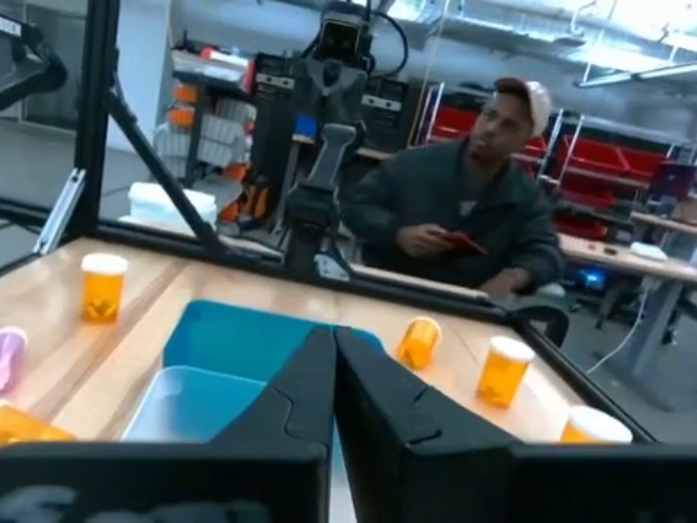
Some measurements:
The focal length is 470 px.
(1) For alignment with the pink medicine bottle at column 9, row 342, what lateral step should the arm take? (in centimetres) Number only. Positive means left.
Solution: 24.5
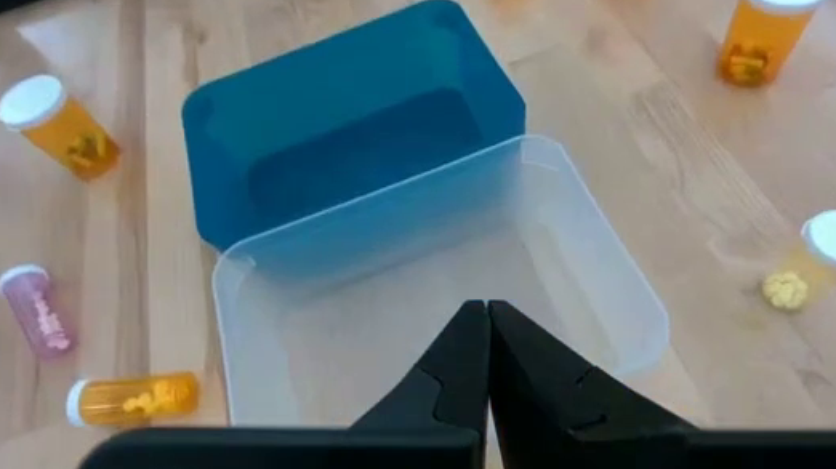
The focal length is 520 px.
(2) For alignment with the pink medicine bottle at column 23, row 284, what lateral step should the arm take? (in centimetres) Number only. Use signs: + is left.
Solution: 27.0
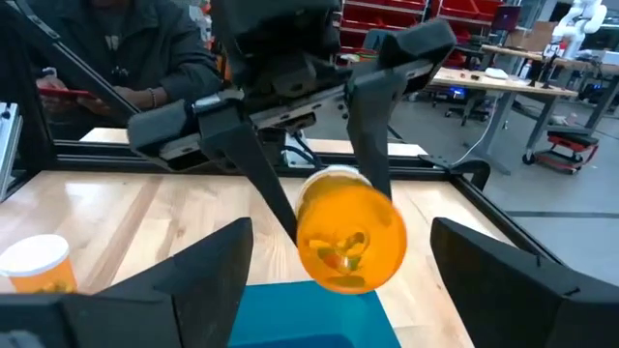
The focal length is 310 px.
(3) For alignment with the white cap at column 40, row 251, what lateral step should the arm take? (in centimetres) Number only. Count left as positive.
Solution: 24.4
